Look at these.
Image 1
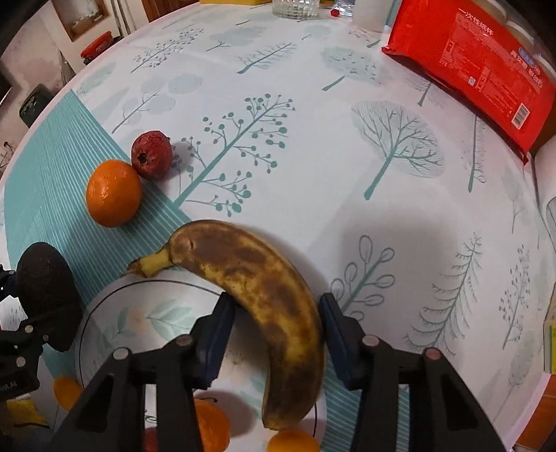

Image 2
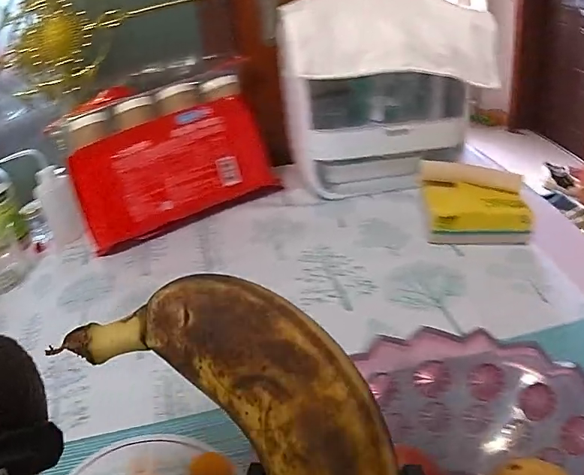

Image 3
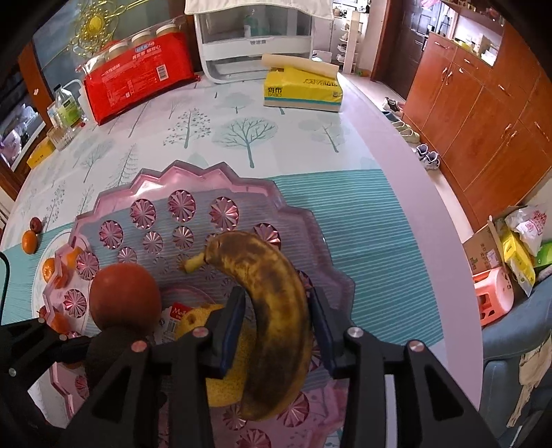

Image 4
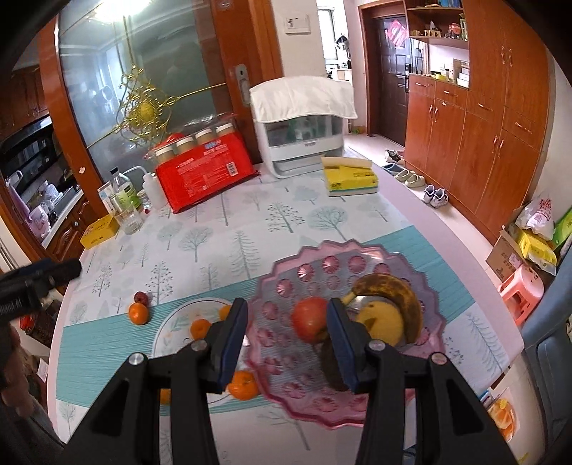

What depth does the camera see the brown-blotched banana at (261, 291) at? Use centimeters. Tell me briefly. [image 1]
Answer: Around 9.7 centimetres.
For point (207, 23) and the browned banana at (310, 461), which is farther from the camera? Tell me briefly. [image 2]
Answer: Point (207, 23) is further away.
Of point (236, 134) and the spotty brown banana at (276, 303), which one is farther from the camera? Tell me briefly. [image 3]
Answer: Farther: point (236, 134)
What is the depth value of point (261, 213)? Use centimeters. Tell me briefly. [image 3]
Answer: The camera is 15.4 centimetres from point (261, 213).
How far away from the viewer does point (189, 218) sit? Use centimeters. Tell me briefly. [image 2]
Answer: Close to 68.7 centimetres.
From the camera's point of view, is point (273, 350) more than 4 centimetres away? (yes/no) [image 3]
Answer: yes
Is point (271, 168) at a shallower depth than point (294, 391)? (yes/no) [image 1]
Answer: no
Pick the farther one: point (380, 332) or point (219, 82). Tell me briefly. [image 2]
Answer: The farther one is point (219, 82).
